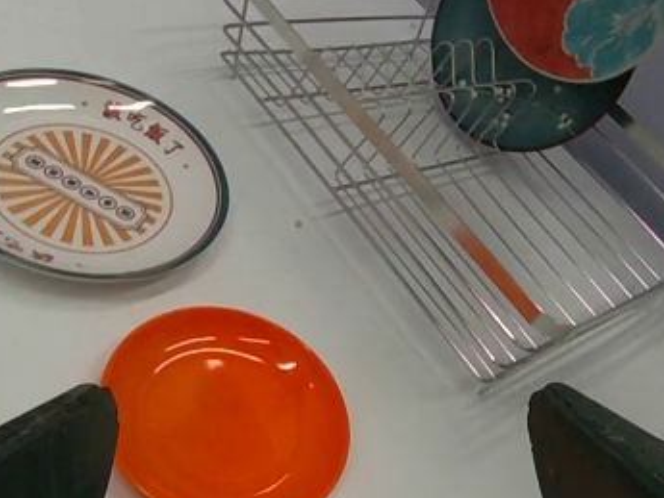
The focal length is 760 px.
If the white sunburst plate at pixel x=70, y=174 gets towed away from the middle of the image, which side goes last, left or right?
right

Were the white sunburst plate at pixel x=70, y=174 exchanged with an item placed at the very middle of the picture, in which direction, right or left, would the white sunburst plate at pixel x=70, y=174 be carried?
right

